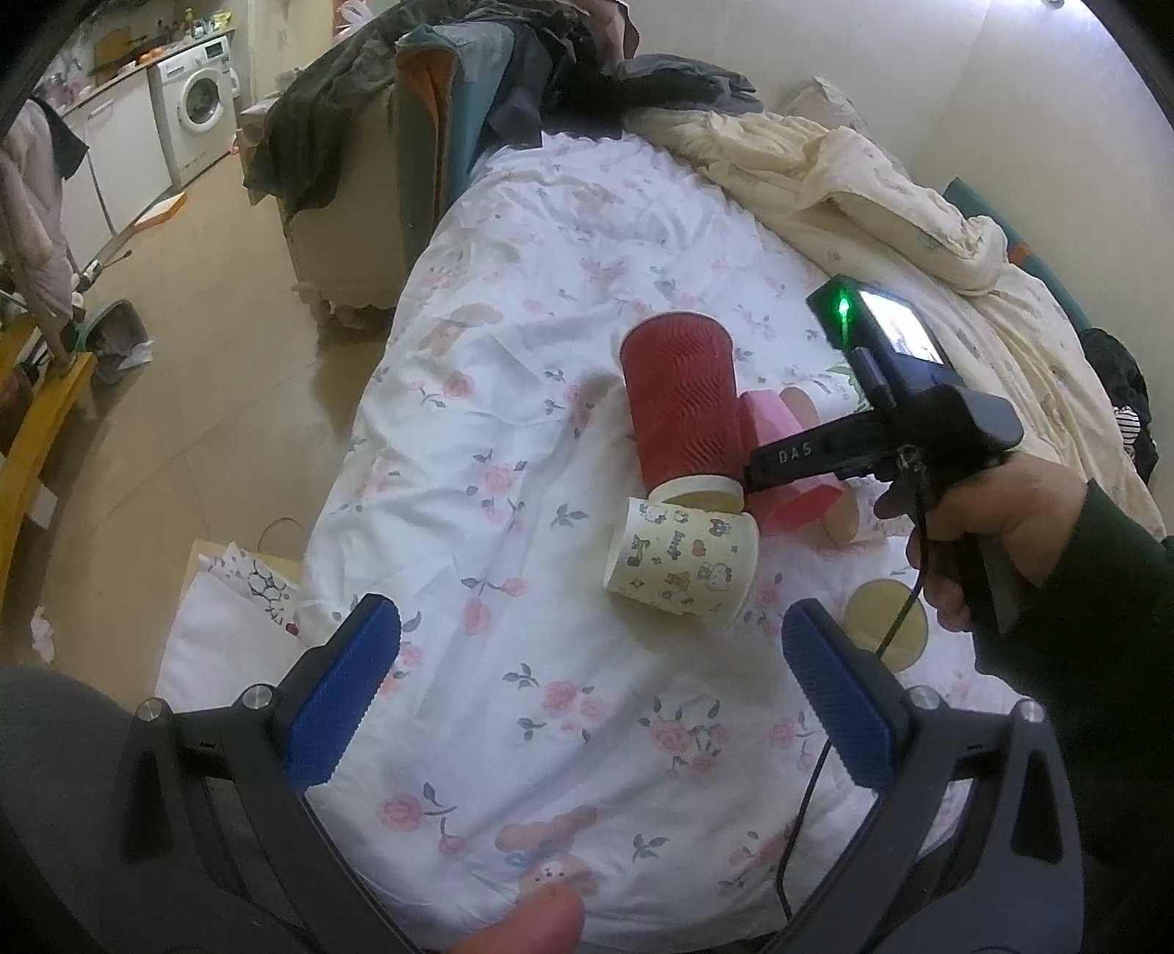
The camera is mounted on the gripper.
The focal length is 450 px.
From the lens, the red ribbed cup is about 276 mm away.
The real-world width of the red ribbed cup is close to 68 mm.
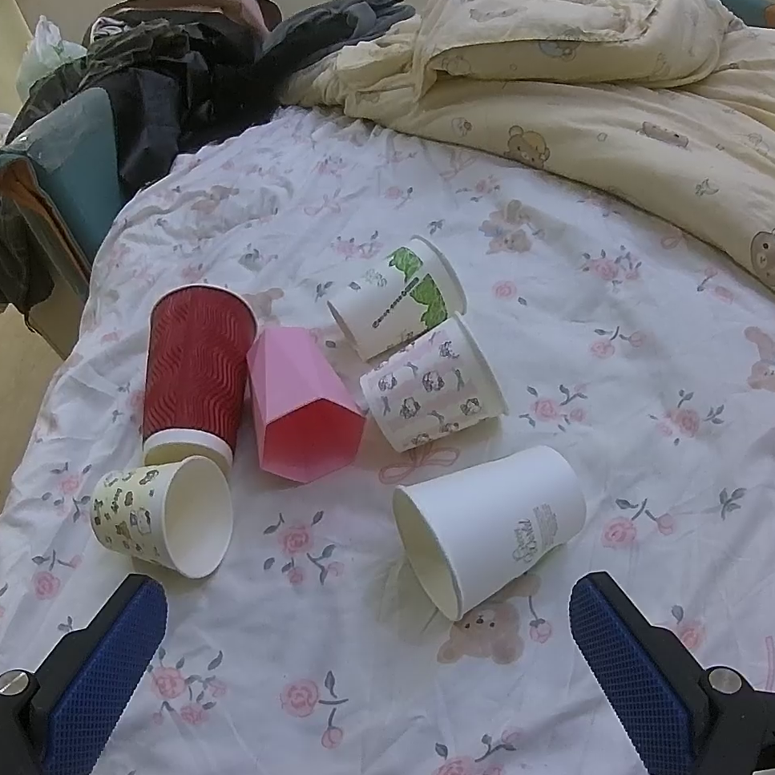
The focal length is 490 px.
From the lens, the floral bed sheet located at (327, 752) is about 207 mm away.
